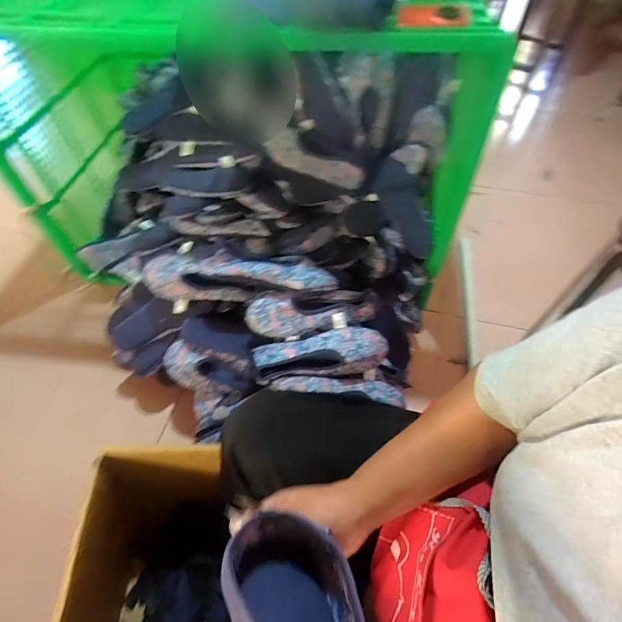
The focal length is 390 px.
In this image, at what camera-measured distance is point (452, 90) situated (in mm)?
849

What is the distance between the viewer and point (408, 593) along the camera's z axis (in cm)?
38.1

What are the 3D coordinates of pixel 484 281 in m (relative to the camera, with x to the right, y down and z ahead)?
(0.640, -0.107, 1.428)

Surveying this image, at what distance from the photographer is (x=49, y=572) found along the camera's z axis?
2.895 feet

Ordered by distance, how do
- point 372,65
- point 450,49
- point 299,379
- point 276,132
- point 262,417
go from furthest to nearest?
point 276,132 > point 372,65 > point 299,379 > point 450,49 > point 262,417

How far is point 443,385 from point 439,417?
59.1cm

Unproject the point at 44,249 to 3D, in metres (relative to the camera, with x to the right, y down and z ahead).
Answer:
(-0.854, -0.198, 1.236)

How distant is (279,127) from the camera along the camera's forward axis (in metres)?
0.936

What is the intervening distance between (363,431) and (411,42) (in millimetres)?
581

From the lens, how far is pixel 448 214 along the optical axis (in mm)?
1040

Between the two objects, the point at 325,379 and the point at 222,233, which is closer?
the point at 325,379

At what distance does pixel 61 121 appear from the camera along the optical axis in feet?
3.391

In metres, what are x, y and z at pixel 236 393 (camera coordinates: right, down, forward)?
(-0.156, 0.173, 0.814)

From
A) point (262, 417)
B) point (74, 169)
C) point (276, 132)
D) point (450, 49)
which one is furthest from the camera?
point (74, 169)

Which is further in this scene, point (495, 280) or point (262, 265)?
point (495, 280)

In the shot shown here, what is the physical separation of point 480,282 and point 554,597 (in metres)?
1.297

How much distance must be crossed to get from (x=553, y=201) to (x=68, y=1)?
1.628 m

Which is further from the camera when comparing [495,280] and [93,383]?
[495,280]

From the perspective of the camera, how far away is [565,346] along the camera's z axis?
0.305 m

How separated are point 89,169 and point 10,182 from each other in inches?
9.66

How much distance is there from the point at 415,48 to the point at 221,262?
494mm

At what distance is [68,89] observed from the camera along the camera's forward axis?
3.394ft

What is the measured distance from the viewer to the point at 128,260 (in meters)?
1.048
